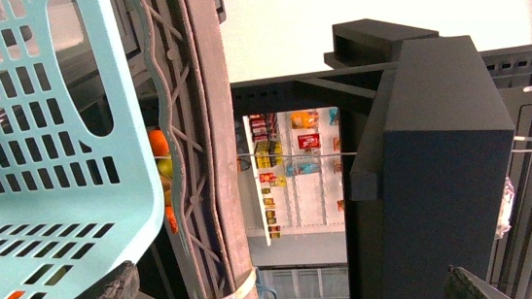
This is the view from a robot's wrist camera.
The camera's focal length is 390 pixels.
Question: In this wrist-cam shot, is the teal basket at pixel <34, 152> on the left or the right side of the fingers?
A. left
B. right
Answer: A

Question: Suppose you drive the end effector forward by 10 centimeters. Would you still come up short of the teal basket at pixel <34, 152>?
A. Yes
B. No
Answer: A

